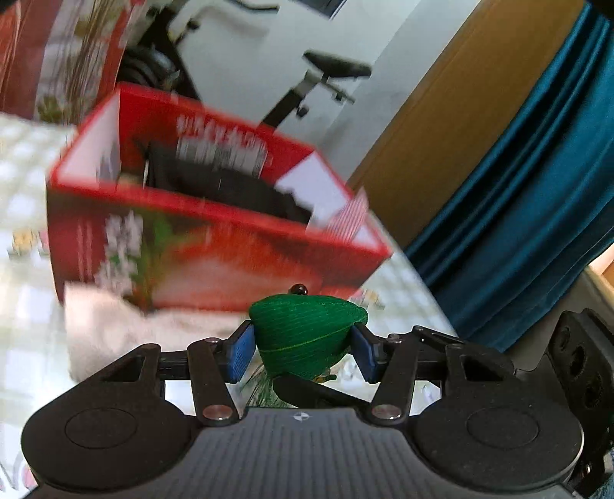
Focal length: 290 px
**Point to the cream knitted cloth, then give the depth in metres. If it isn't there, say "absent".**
(115, 330), 0.179 m

